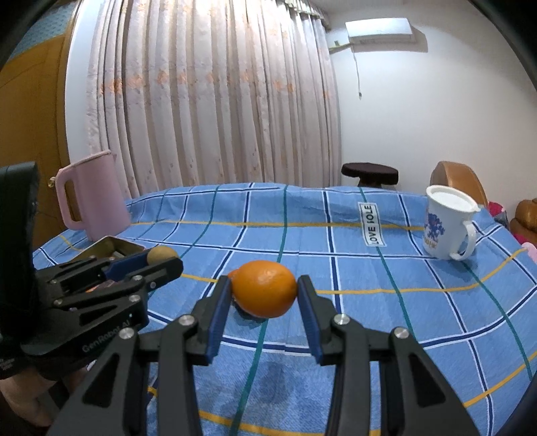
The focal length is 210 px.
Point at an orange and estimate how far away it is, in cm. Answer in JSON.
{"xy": [263, 286], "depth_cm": 10.9}
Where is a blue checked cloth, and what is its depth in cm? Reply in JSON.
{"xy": [275, 397], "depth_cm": 11.9}
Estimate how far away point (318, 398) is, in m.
0.113
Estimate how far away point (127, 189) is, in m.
0.900
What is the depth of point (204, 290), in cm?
24.2
